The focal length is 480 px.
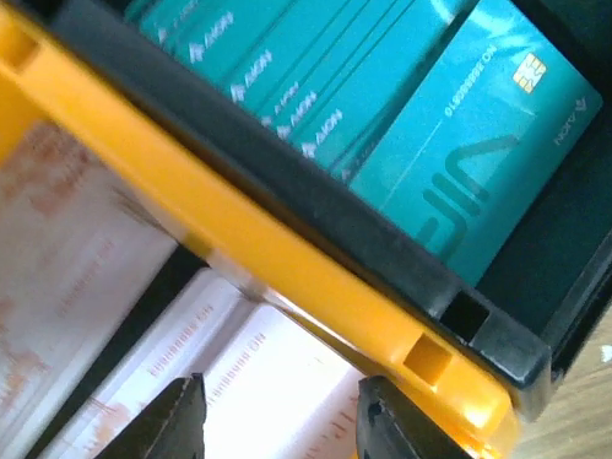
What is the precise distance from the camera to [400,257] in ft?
0.280

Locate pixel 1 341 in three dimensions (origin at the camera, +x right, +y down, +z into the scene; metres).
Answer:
(-0.091, 0.034, 0.138)

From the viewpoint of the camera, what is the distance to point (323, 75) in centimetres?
15.1

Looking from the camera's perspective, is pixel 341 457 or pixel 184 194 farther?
pixel 341 457

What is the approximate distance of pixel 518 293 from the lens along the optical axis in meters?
0.141

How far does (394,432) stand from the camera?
0.074m

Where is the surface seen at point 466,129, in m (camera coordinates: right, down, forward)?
(0.051, -0.032, 0.157)

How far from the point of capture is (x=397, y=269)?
85 millimetres

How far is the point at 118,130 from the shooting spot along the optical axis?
0.265 ft

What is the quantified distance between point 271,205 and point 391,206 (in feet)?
0.245

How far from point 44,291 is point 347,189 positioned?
105mm

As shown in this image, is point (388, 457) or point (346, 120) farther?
point (346, 120)

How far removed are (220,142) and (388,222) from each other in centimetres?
3.2

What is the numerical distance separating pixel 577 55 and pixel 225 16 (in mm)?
117

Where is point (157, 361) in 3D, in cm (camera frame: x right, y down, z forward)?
(-4.5, 4.0, 14.3)

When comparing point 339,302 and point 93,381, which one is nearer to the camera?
point 339,302

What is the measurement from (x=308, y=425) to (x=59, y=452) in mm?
75

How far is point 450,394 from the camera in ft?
0.283

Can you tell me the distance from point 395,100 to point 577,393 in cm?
12.1

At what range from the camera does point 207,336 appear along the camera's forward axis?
0.146 meters

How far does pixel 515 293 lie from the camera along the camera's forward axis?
0.141m
